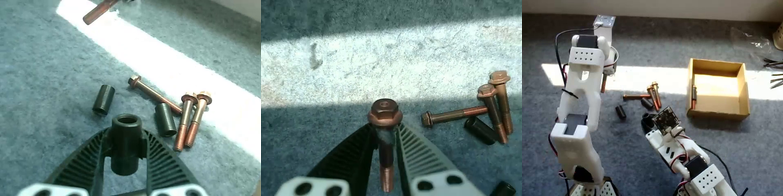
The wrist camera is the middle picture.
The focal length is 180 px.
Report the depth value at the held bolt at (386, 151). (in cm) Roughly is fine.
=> about 12 centimeters
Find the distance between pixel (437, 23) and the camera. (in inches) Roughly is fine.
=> about 8 inches
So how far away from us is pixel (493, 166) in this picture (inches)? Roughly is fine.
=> about 9 inches
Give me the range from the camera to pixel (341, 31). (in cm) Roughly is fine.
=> about 20 centimeters
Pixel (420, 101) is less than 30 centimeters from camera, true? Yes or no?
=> yes
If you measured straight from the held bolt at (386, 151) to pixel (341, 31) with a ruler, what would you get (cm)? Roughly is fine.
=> about 14 centimeters
